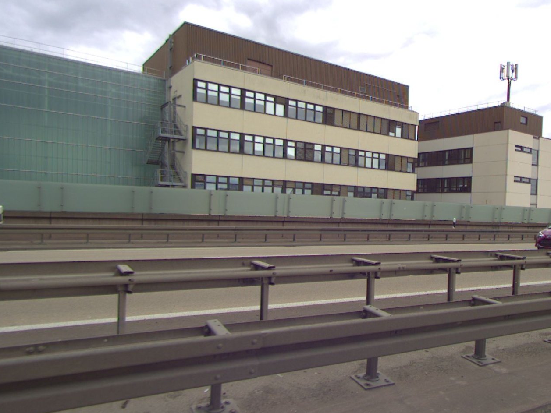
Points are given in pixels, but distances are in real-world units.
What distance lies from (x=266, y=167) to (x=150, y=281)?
41.5 meters

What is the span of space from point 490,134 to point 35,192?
55556mm

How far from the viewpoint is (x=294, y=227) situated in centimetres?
1892

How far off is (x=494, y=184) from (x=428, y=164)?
39.7ft

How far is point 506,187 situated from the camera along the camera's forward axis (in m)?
54.6

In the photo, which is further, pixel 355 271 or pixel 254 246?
pixel 254 246

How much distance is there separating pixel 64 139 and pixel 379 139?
34.0 m

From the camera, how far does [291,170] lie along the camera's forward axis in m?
46.9

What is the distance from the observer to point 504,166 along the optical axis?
54.2 metres

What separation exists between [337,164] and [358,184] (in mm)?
3884

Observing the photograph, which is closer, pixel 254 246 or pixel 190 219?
pixel 254 246

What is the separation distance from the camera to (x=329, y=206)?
2112cm

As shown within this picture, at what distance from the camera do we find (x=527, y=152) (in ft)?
187

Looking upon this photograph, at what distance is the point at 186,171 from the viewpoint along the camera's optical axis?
4257cm

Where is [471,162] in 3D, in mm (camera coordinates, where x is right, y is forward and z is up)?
(27968, 58680, 6103)

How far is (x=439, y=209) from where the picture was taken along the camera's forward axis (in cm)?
2389

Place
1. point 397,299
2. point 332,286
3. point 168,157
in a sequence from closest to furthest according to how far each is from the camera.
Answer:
point 397,299, point 332,286, point 168,157

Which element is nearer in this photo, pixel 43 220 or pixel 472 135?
pixel 43 220

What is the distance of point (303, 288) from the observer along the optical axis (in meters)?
7.02

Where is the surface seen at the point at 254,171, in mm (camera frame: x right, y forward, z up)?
(-1969, 44820, 3443)

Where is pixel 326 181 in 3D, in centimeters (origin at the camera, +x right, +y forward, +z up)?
(593, 4951, 276)

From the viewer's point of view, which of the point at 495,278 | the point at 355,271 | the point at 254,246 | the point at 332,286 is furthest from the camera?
the point at 254,246

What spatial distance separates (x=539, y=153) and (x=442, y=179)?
14.3 meters
